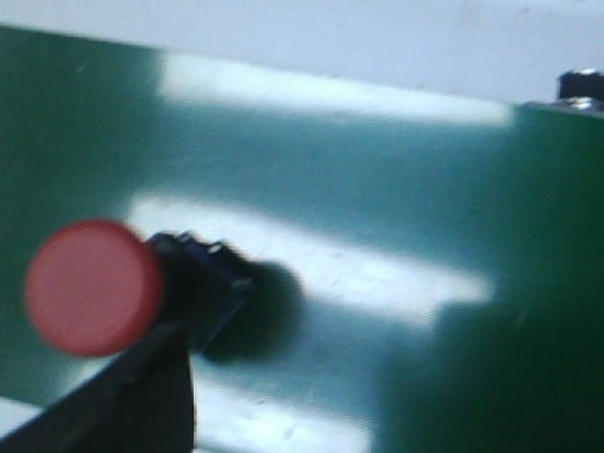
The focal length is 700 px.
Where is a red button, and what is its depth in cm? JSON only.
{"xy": [94, 282], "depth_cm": 16.7}
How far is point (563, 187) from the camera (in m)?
0.25
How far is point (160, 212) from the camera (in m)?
0.27
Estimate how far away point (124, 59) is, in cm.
27.9
